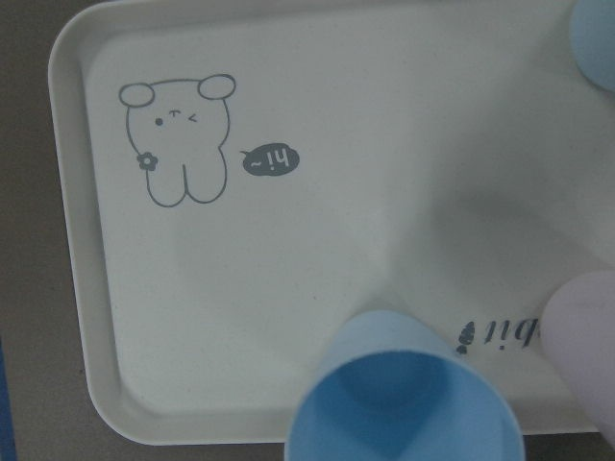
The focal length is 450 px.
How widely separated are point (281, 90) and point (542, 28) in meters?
0.12

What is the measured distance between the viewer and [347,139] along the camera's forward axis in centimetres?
21.9

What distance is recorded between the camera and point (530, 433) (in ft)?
0.71

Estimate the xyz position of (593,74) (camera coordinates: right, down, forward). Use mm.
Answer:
(126, -70, 196)

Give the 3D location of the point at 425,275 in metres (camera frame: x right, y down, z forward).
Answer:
(0.058, 0.021, 0.222)

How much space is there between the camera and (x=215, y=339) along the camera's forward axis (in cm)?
23.5

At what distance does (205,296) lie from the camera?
233mm

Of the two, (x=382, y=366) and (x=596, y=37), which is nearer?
(x=596, y=37)

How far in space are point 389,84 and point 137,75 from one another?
0.409 ft

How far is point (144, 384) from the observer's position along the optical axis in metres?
0.24

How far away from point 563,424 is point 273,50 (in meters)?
0.23

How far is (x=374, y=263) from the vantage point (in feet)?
0.73

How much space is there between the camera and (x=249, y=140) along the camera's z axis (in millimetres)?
223

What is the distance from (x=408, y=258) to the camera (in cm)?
22.2

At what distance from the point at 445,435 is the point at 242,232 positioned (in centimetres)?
13.4

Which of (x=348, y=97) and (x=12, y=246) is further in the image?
(x=12, y=246)

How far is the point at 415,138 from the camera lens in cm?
21.6

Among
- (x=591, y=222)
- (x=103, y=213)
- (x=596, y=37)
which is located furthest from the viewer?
(x=103, y=213)

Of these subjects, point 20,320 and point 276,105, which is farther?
point 20,320

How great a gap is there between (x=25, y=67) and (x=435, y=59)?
0.21 m

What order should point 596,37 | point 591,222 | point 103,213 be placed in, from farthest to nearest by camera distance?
point 103,213, point 591,222, point 596,37

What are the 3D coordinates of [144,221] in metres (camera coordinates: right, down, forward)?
(-0.085, -0.006, 0.231)

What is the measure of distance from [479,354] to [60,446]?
235 mm
